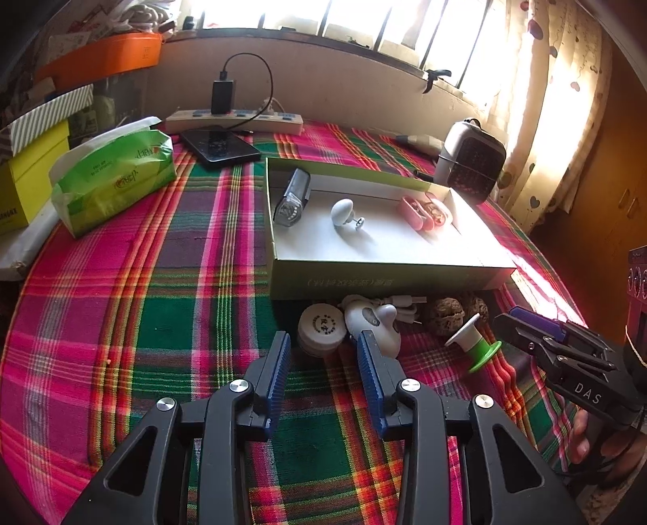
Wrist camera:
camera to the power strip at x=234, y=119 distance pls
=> 13.8 in.
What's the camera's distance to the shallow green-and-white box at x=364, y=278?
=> 6.1 in.
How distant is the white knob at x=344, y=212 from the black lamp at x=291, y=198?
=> 1.9 in.
